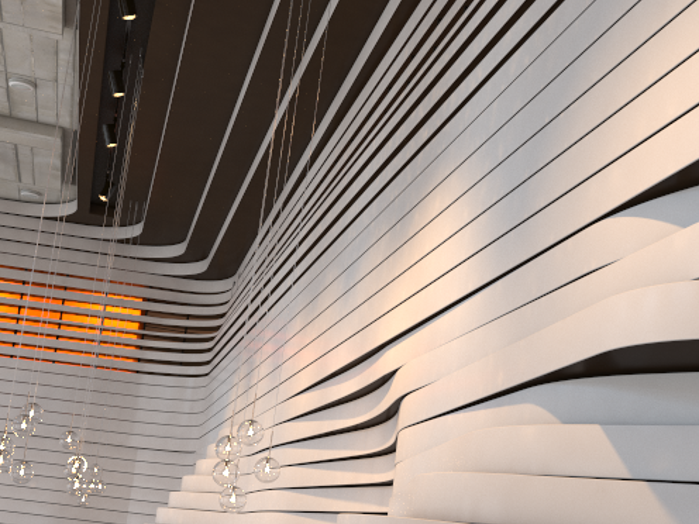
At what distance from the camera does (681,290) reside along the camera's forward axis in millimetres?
3462

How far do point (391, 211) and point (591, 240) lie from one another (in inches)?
127

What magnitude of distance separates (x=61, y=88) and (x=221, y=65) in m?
2.89

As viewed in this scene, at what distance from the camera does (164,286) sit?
59.2ft

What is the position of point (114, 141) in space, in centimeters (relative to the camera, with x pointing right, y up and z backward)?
(-251, 128, -1358)

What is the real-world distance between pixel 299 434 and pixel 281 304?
2.02 meters

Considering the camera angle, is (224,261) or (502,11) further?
(224,261)

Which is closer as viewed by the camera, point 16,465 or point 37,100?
point 16,465

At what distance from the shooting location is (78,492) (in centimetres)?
1093

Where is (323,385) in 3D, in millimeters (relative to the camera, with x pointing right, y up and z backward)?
(-185, -879, -8806)

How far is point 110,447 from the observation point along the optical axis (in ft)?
57.0

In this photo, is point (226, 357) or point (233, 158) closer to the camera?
point (233, 158)

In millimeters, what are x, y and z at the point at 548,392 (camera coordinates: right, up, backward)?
(701, -458, -4322)

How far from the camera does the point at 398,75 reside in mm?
8426

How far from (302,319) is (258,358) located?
2287 mm

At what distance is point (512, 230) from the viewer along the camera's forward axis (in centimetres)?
518

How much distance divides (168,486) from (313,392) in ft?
27.9

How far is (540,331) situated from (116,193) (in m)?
13.0

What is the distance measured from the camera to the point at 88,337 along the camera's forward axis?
696 inches

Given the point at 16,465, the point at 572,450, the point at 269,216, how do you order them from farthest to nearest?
the point at 269,216, the point at 16,465, the point at 572,450

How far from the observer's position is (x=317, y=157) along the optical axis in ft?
37.6

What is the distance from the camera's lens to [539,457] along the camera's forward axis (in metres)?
4.04

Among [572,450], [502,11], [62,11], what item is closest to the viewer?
[572,450]
